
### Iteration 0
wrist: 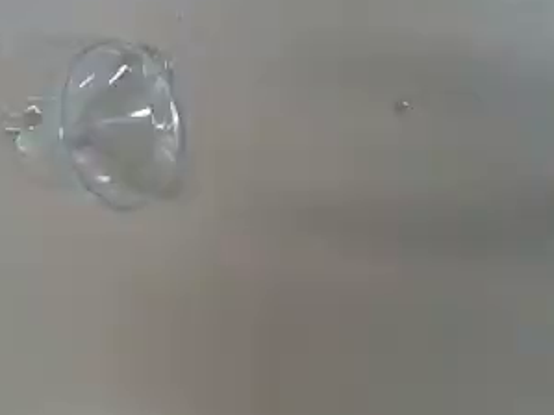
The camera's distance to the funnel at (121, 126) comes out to 0.518 meters.

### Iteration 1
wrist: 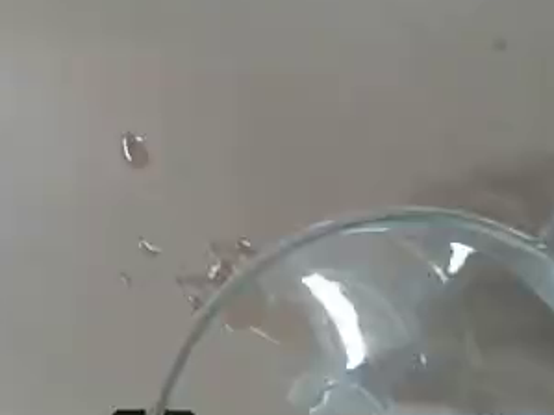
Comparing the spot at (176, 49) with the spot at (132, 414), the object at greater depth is the spot at (176, 49).
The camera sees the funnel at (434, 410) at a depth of 0.239 meters.
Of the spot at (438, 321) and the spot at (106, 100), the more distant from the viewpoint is the spot at (106, 100).

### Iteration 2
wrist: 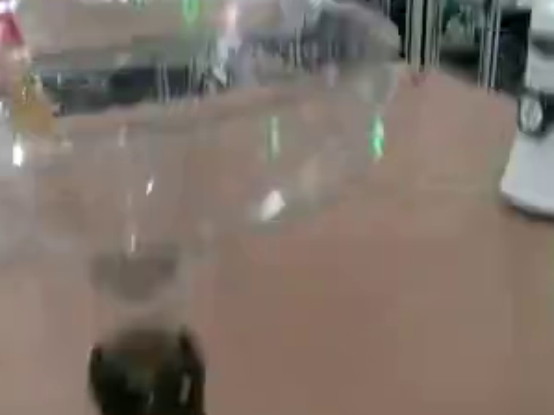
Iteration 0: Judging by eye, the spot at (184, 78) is 0.511 meters from the camera.
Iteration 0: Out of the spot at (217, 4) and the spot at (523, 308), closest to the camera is the spot at (217, 4).
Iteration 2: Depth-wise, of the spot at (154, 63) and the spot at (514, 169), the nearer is the spot at (154, 63).
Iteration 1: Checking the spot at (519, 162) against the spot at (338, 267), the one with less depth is the spot at (519, 162).
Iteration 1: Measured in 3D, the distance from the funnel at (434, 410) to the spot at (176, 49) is 0.147 meters.
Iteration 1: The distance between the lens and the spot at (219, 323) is 0.283 meters.
